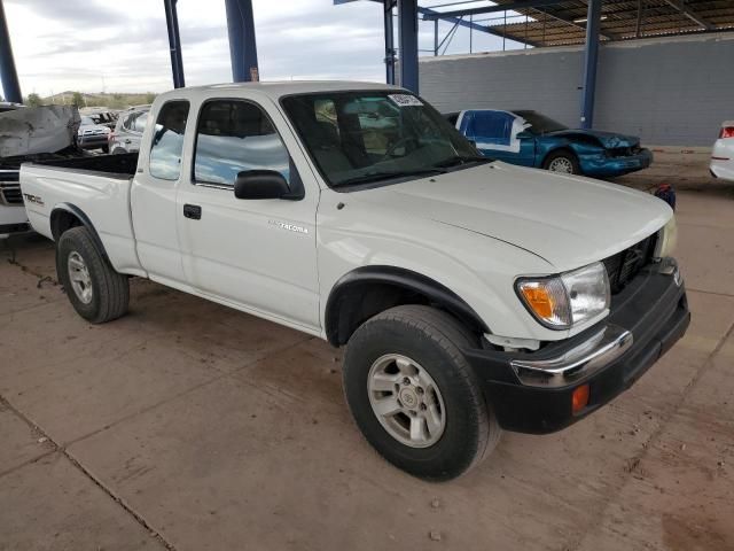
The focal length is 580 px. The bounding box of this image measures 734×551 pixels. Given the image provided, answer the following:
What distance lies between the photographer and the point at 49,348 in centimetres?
445

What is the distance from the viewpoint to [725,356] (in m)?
3.89

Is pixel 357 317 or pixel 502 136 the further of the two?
pixel 502 136

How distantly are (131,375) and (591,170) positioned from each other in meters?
8.54

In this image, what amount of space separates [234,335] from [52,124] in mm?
5229

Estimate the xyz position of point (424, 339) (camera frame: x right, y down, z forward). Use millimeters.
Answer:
(248, 273, 2498)

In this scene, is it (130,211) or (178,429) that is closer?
(178,429)

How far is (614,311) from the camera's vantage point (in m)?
2.62

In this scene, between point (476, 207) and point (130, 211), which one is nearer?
point (476, 207)

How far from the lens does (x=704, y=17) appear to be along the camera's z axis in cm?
2553

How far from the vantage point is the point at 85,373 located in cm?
401

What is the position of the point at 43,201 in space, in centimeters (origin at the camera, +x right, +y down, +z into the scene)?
(-282, -64, 507)

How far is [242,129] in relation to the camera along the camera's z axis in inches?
133

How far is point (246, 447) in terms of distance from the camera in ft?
10.2

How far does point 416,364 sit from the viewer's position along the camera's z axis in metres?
2.58

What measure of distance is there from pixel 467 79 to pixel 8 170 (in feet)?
55.3

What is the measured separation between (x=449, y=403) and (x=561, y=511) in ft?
2.34

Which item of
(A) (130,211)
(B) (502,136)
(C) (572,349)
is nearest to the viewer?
(C) (572,349)

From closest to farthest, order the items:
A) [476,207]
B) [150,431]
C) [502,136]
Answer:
1. [476,207]
2. [150,431]
3. [502,136]

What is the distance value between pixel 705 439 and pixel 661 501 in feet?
2.10

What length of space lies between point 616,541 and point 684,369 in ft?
5.81

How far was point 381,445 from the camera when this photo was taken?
288 cm

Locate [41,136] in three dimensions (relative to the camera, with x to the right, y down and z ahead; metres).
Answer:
(-4.34, -1.86, 7.79)
